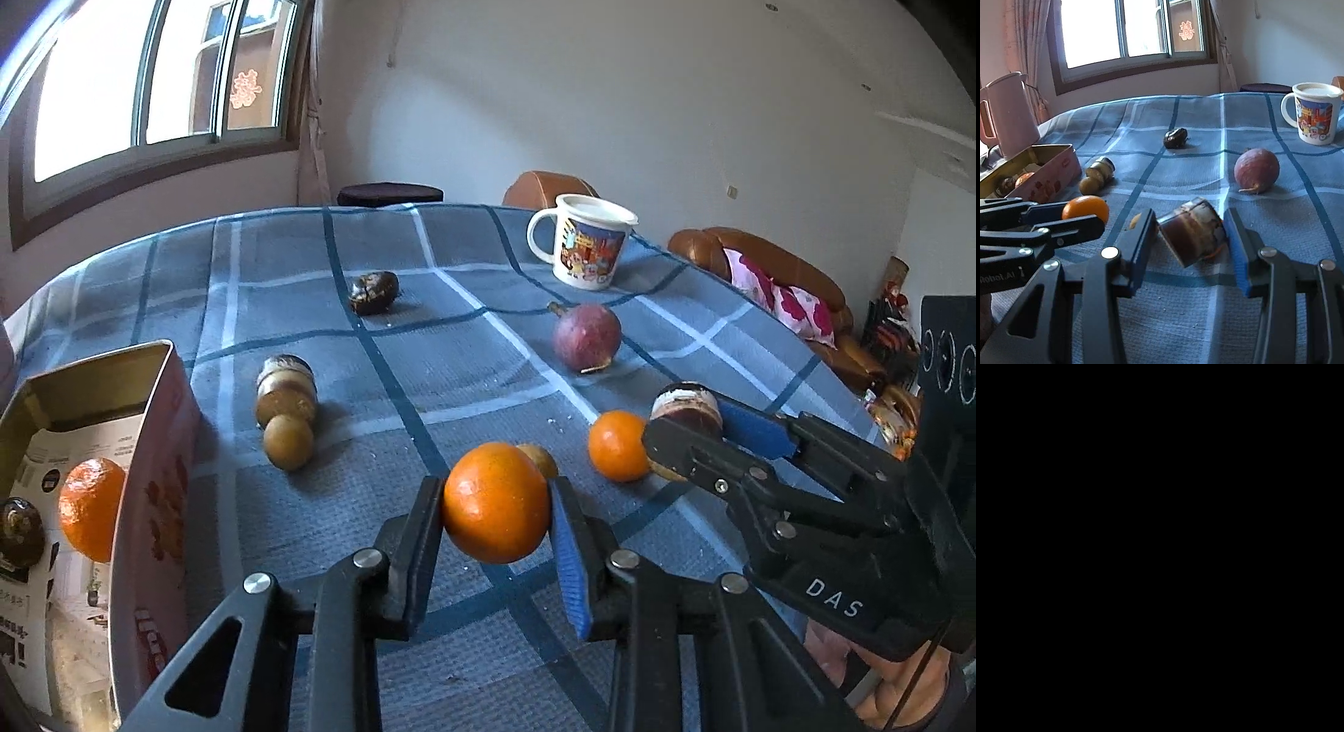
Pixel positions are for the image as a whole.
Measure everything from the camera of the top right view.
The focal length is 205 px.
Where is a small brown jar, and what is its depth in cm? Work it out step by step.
Pixel: (1192, 235)
Edges: (1168, 247), (1220, 217)
Size in the image = √((1220 - 1168)² + (247 - 217)²) = 60 px
Real size ≈ 3.2 cm
Depth = focal length · real size / size in the image = 205 · 3.2 / 60 = 10.9 cm
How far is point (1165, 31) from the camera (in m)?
1.692
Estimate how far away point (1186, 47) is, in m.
2.035
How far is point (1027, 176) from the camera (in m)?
0.229
